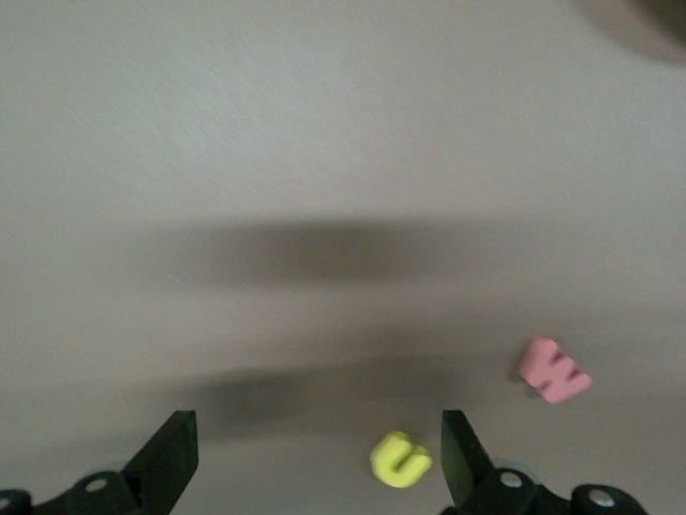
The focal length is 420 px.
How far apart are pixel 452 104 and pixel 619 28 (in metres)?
0.08

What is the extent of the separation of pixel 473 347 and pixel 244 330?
11.4 centimetres

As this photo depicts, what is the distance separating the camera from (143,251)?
18.6 cm

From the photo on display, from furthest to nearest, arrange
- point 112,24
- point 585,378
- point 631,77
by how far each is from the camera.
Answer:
point 585,378 → point 631,77 → point 112,24

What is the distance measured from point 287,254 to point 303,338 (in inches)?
1.64

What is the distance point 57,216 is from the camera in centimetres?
17.9

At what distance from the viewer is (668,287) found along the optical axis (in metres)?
0.22

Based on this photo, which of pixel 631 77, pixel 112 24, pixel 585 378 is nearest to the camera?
pixel 112 24

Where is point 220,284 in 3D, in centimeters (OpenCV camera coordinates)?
(-5.8, 1.0, 19.2)

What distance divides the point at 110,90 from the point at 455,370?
204 millimetres

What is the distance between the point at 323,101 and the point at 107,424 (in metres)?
0.18

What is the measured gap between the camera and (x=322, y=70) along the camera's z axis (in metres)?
0.18

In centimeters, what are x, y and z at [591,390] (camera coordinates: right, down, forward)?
(13.3, 7.0, 22.5)

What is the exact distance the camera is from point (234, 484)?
0.21 meters

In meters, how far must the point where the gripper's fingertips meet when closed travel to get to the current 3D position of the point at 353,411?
0.05

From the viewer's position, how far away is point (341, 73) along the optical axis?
7.07 inches

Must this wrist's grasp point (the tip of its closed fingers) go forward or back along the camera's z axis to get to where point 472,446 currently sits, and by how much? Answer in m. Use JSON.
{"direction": "back", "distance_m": 0.044}

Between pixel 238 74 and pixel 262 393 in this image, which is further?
pixel 262 393

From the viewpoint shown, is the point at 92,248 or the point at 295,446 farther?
the point at 295,446

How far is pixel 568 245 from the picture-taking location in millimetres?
206

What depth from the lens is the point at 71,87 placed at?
170 millimetres

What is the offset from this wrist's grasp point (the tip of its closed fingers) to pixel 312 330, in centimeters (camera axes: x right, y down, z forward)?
(-0.6, -2.9, 3.7)

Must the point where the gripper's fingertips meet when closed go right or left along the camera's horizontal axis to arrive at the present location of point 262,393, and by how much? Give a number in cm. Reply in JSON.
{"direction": "left", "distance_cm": 3.1}

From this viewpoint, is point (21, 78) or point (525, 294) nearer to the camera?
point (21, 78)

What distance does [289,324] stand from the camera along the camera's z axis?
19.9cm

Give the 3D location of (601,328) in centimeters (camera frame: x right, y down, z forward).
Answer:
(13.5, 3.5, 21.8)

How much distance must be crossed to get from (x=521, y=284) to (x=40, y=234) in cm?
22.4
